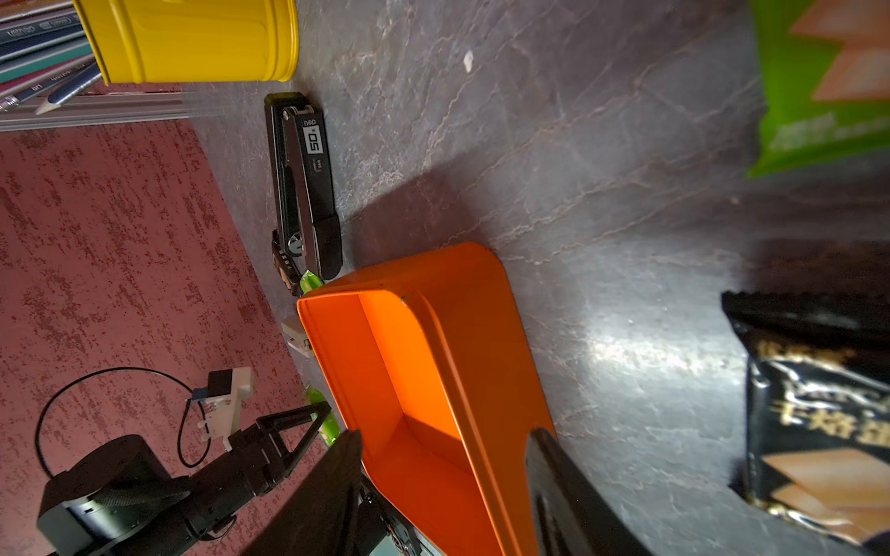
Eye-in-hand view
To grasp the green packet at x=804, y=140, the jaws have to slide right.
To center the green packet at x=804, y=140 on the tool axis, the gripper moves 8.3 cm right and 8.1 cm up.
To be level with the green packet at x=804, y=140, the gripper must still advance 1.4 cm.
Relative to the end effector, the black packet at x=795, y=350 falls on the right.
